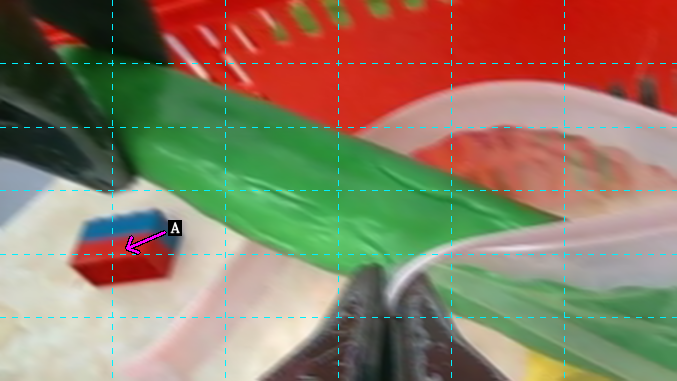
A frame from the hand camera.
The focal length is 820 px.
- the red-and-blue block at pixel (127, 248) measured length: 74 mm
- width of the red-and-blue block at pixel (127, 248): 49 mm
